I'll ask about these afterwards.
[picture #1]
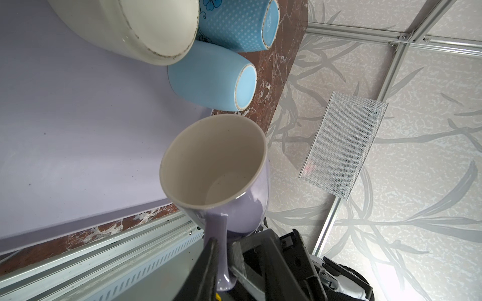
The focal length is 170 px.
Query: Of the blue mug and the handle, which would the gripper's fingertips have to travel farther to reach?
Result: The blue mug.
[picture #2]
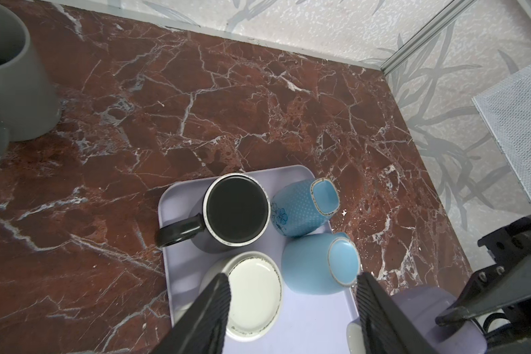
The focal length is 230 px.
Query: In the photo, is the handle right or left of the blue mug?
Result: Left.
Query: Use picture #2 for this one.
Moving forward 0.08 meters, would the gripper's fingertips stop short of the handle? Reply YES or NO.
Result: YES.
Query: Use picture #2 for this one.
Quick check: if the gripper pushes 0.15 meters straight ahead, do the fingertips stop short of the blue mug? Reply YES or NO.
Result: YES.
